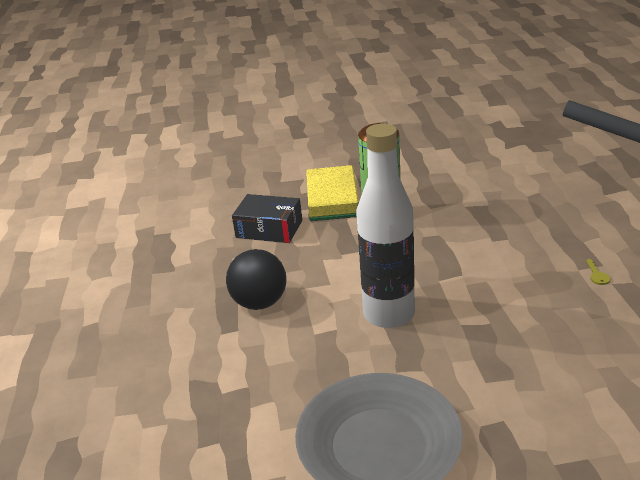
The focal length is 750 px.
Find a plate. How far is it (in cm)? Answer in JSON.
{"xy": [379, 430], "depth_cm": 72.3}
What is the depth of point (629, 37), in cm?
153.0
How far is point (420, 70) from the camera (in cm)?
147.7
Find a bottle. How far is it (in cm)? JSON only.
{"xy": [385, 235], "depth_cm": 78.2}
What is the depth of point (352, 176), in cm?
109.5
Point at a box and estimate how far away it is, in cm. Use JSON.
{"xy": [267, 218], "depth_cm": 99.7}
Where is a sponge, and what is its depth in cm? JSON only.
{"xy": [332, 193], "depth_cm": 105.9}
